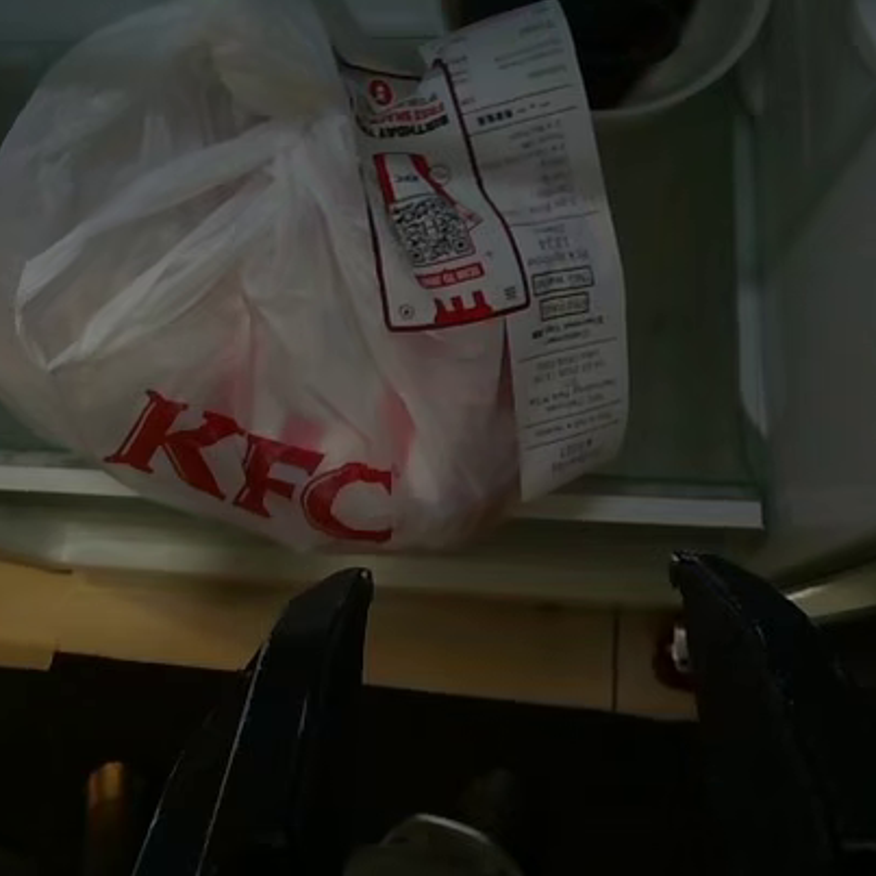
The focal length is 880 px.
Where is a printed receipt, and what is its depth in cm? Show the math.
Pixel: (516, 77)
Endpoints: (491, 18), (592, 468)
Size in pixels = sqrt((592 - 491)^2 + (468 - 18)^2) = 461 px
True size: about 17.9 cm
Distance = focal length * true size / size in pixels = 880 * 17.9 / 461 = 34.2 cm
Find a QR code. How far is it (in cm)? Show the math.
Pixel: (429, 224)
Endpoints: (399, 238), (464, 221)
Size in pixels = sqrt((464 - 399)^2 + (238 - 221)^2) = 67 px
True size: about 2.5 cm
Distance = focal length * true size / size in pixels = 880 * 2.5 / 67 = 32.8 cm
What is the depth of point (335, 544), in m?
0.338
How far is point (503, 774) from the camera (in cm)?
65.6
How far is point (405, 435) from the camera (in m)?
0.315
